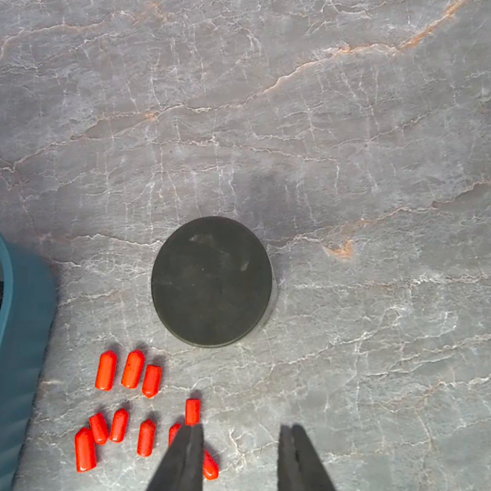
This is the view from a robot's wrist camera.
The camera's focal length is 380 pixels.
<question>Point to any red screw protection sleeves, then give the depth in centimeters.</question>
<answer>column 146, row 439, 24.7 cm</answer>
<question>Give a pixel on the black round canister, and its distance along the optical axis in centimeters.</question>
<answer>column 211, row 289, 21.0 cm</answer>
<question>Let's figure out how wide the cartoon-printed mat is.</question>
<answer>no cartoon-printed mat in this image</answer>
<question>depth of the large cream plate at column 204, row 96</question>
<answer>not visible</answer>
